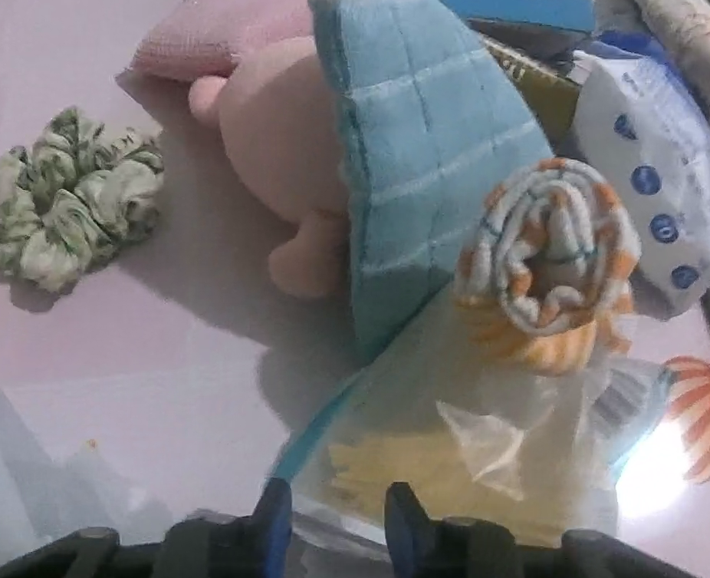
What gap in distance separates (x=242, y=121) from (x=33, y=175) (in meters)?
0.090

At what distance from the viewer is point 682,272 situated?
229mm

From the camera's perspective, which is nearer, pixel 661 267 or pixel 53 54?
pixel 661 267

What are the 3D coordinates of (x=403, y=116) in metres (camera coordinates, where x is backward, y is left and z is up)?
(-0.153, -0.013, 0.048)

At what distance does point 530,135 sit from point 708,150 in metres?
0.103

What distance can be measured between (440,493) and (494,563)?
0.091 metres

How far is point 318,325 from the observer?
221mm

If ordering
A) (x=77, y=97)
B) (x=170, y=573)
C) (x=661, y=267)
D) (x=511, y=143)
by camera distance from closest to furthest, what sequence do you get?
1. (x=170, y=573)
2. (x=511, y=143)
3. (x=661, y=267)
4. (x=77, y=97)

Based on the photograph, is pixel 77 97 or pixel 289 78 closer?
pixel 289 78

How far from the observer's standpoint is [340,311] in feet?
0.738

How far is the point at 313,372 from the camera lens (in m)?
0.212

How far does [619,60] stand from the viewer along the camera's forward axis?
22.1cm

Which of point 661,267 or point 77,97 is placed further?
point 77,97

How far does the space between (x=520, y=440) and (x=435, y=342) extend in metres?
0.042

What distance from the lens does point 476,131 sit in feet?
0.570

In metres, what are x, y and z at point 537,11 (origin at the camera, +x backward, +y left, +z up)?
(-0.244, -0.087, 0.135)

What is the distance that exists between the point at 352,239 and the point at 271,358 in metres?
0.065

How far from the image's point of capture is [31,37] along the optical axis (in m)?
0.289

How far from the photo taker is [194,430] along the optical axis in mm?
195

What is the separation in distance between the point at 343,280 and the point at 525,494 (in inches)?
3.76

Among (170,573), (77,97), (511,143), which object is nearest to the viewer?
(170,573)

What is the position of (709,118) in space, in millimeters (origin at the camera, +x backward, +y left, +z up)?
(-283, -207, 107)

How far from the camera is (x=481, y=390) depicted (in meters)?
0.176
